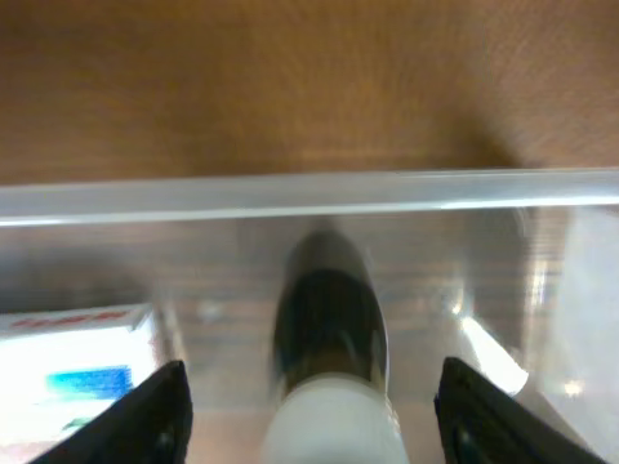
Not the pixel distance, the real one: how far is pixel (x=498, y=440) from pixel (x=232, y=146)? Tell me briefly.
Measured point to point, pixel (x=498, y=440) and pixel (x=232, y=146) are 0.142 m apart.

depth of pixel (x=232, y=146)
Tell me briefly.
The distance between the lens and pixel (x=232, y=146) is 0.174 m.

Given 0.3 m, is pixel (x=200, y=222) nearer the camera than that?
yep

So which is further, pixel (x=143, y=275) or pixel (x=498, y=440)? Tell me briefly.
Out of pixel (x=143, y=275) and pixel (x=498, y=440), the one further from the camera is pixel (x=143, y=275).

